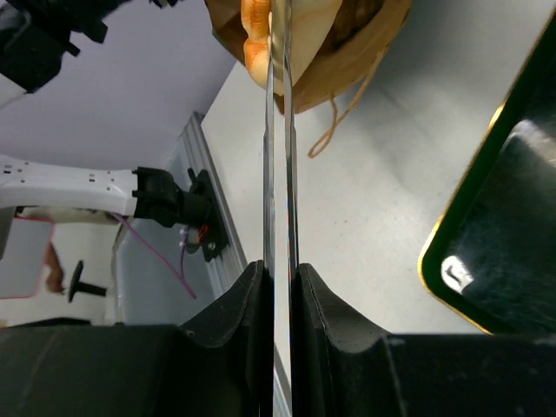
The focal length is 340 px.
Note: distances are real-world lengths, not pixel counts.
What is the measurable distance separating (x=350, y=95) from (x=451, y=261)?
0.820ft

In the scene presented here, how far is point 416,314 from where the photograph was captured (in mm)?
324

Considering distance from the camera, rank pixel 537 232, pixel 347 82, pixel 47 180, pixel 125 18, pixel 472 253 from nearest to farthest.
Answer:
pixel 537 232
pixel 472 253
pixel 347 82
pixel 47 180
pixel 125 18

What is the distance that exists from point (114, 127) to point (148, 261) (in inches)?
13.43

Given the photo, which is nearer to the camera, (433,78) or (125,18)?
(433,78)

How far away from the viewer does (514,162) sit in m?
0.282

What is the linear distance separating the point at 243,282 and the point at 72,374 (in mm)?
87

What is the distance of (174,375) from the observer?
0.032 meters

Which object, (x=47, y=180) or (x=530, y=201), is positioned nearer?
(x=530, y=201)

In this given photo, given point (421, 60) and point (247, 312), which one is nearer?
point (247, 312)

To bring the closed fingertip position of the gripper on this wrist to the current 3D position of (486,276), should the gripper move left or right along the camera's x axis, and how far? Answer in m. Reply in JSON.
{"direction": "right", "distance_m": 0.169}

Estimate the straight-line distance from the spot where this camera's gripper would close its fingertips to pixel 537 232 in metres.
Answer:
0.226

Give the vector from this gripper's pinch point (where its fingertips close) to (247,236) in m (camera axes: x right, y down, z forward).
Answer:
(-0.061, 0.019, 0.412)

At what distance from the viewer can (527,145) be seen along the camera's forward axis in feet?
0.910

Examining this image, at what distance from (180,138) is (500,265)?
2.504 ft

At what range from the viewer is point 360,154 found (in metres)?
0.414

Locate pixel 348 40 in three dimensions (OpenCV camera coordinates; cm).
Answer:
(5.8, -15.7, 30.8)

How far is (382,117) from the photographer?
398mm

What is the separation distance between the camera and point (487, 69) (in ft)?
1.034

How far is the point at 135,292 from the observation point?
2.983 feet

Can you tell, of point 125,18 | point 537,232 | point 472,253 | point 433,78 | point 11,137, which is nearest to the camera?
point 537,232

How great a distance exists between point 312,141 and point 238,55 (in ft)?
0.573

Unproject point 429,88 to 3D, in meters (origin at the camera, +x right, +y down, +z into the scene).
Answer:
(0.153, -0.133, 0.358)

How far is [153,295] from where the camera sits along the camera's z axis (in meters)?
0.814

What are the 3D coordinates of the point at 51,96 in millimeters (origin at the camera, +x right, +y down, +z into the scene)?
(-477, -240, 690)

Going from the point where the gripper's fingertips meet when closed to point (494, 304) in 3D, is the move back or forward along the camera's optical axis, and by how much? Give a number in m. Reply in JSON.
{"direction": "forward", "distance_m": 0.125}

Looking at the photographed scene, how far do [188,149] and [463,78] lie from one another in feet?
2.041
